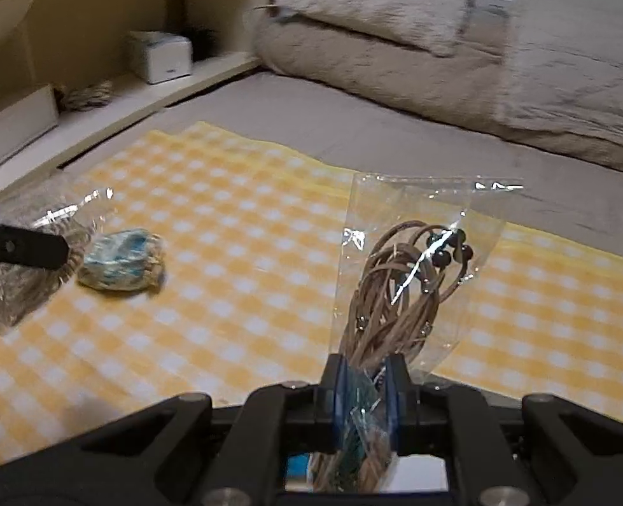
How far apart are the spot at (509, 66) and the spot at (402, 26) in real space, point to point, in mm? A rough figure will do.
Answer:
223
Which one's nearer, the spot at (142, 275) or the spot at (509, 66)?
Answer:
spot at (142, 275)
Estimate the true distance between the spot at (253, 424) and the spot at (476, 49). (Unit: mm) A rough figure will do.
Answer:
931
